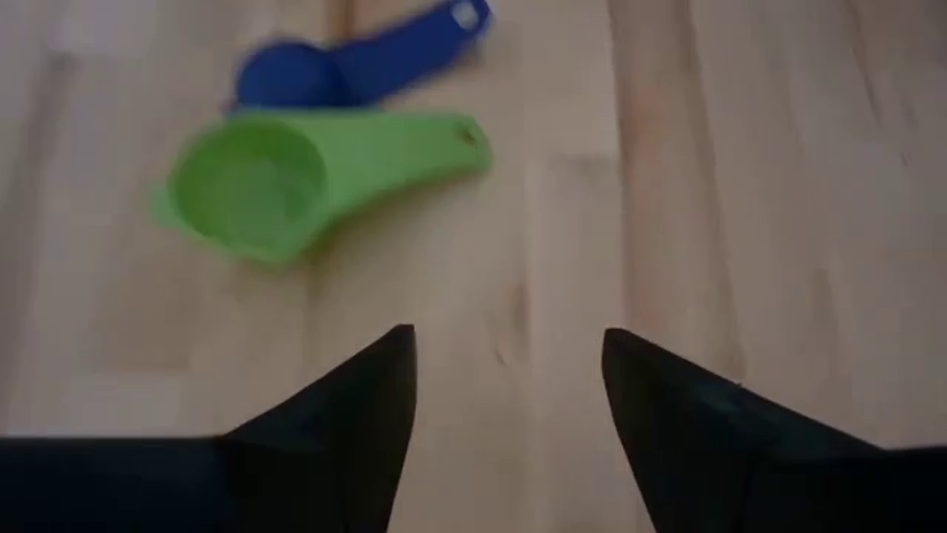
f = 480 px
What horizontal direction in the frame should the blue handle at x=298, y=74 be shifted so that it lines up with the gripper? Right
Considering only vertical motion in the image, which direction moves the gripper toward the blue handle at x=298, y=74? Up
Assuming the green cup at x=277, y=172 stays put, should the blue handle at x=298, y=74 be carried down or up in the picture to reach it? Down
answer left or right: which way must the green cup at x=277, y=172 move to be horizontally centred in the image? Right
